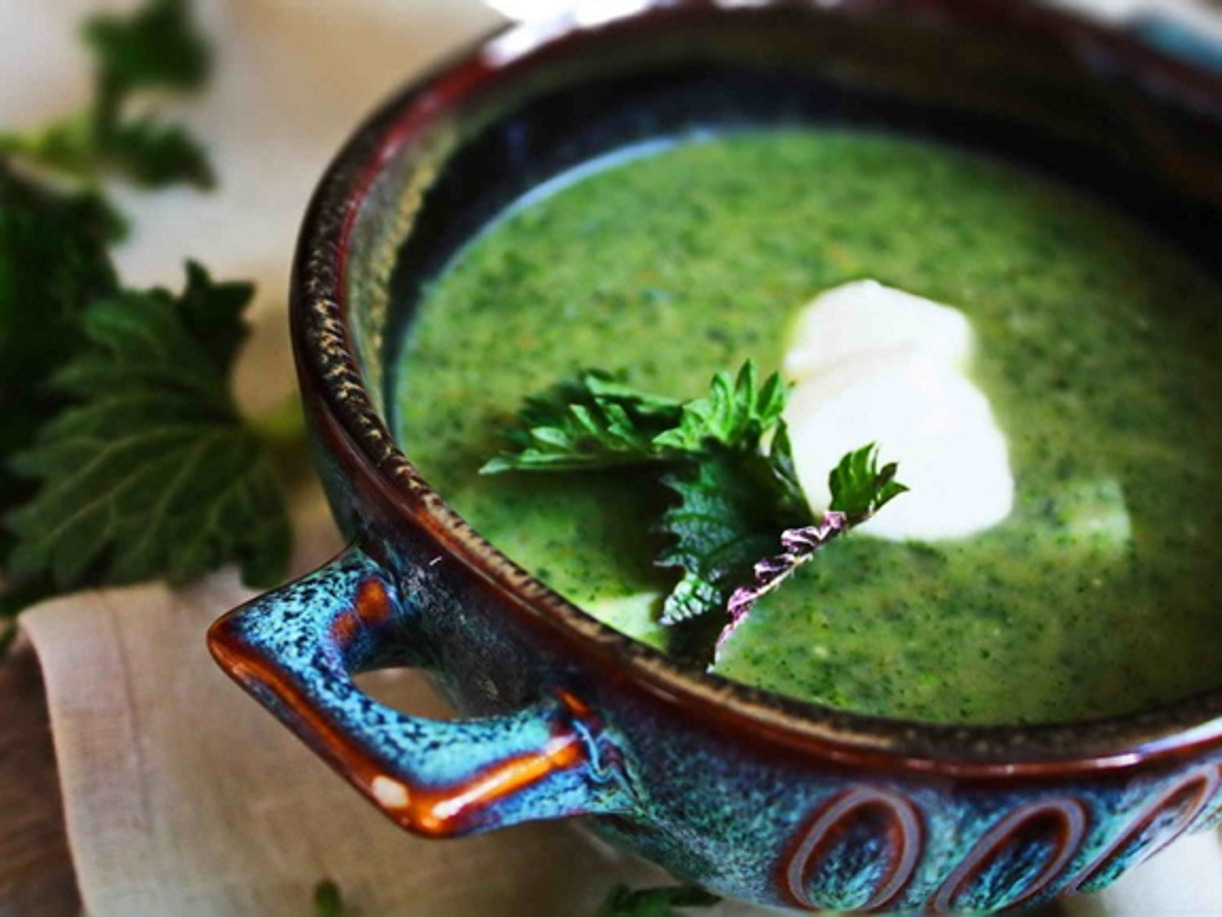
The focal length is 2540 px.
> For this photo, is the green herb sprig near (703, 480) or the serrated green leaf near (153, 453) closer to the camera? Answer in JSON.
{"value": "green herb sprig"}
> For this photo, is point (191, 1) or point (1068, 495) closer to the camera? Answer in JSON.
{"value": "point (1068, 495)"}
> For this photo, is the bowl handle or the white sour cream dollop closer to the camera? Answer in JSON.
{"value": "bowl handle"}
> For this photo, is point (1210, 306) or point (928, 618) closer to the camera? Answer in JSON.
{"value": "point (928, 618)"}
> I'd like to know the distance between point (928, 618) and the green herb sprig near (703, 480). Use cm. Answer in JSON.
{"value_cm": 3.3}
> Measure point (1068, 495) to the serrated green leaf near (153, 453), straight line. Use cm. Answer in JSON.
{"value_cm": 12.7}
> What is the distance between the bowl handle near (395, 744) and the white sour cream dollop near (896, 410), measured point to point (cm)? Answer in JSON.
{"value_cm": 10.3}
